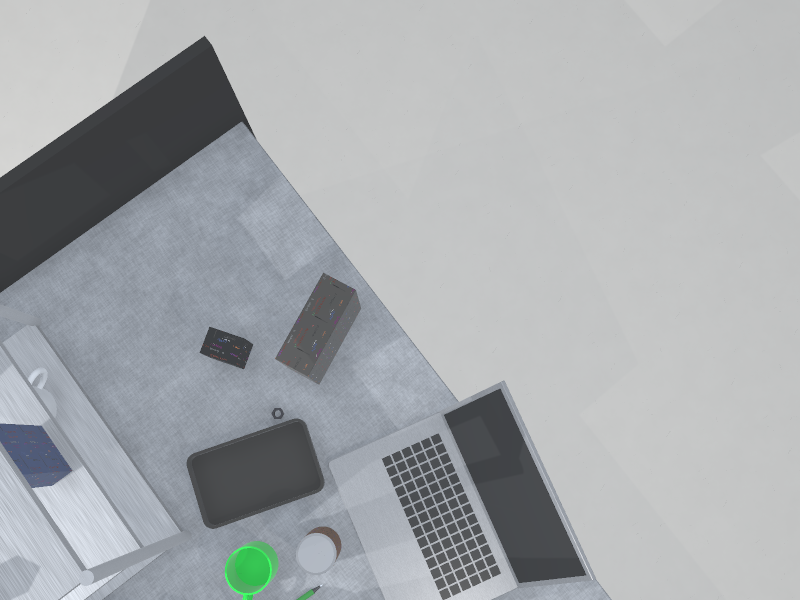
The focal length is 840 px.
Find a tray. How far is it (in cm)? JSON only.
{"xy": [255, 473], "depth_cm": 150.3}
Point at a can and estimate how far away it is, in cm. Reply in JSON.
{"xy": [318, 550], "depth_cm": 136.5}
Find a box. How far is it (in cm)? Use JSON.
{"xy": [226, 348], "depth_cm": 145.4}
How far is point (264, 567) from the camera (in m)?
1.474
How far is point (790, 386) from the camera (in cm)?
213.8
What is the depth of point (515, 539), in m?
1.427
